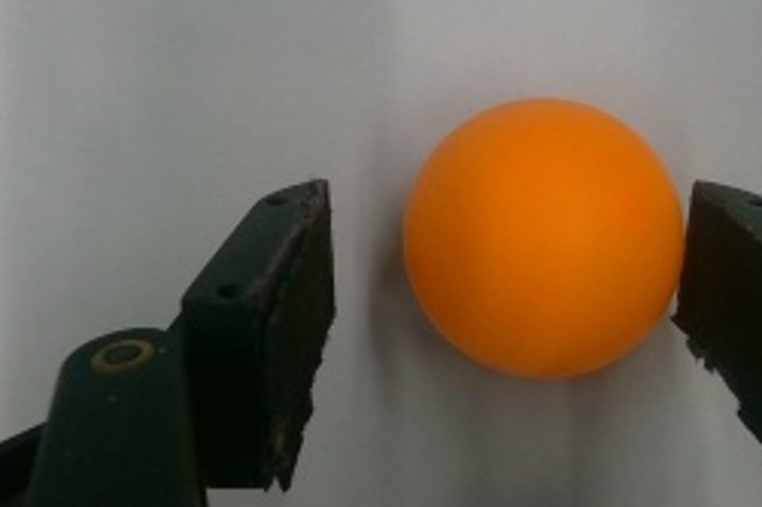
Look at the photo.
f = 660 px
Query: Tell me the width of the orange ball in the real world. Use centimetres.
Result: 3.8
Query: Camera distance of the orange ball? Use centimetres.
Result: 8.6
